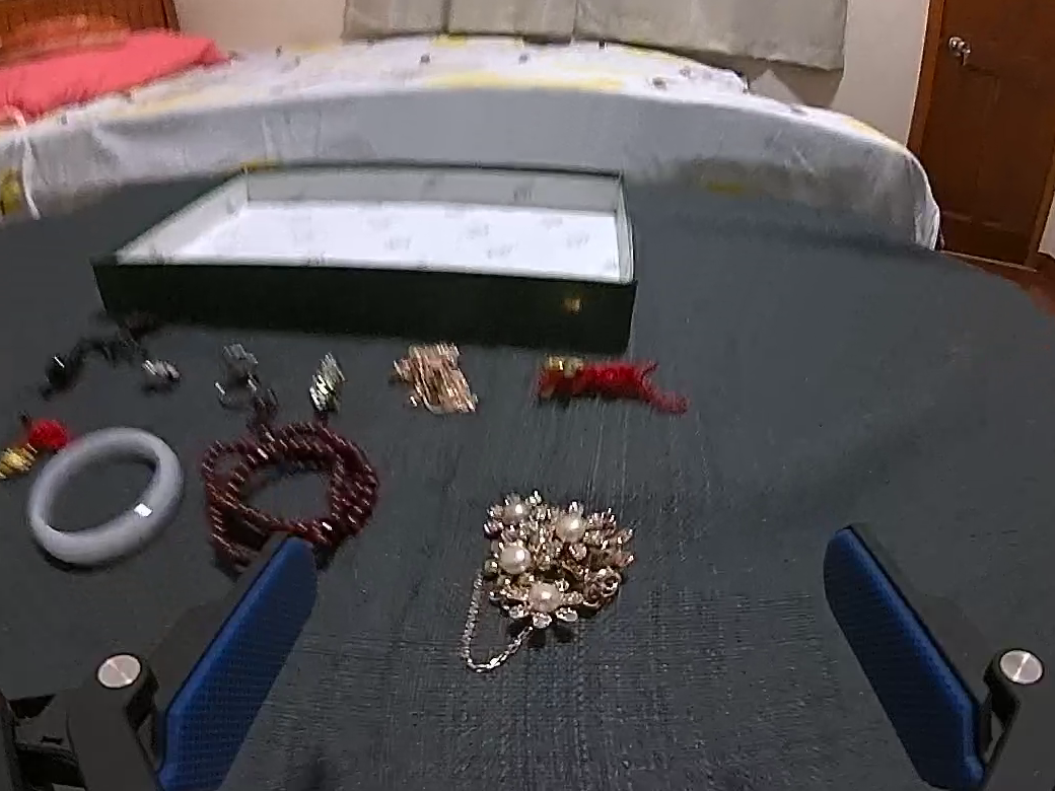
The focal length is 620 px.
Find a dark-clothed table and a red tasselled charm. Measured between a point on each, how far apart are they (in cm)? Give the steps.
Dark-clothed table: at (868, 392), depth ≈ 28.3 cm
Red tasselled charm: at (605, 382), depth ≈ 26.7 cm
Offset in the image plane ≈ 13.3 cm
Depth offset = 28.3 − 26.7 = 1.6 cm
Straight-line distance = √(offset in the image plane² + depth offset²) = √(13.3² + 1.6²) = 13.4 cm
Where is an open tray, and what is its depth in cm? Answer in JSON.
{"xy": [361, 301], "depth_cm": 30.0}
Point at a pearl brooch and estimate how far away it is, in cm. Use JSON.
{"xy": [554, 560], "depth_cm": 18.2}
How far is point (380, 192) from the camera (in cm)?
47.5
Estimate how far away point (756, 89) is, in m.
1.920
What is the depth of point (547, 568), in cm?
18.0
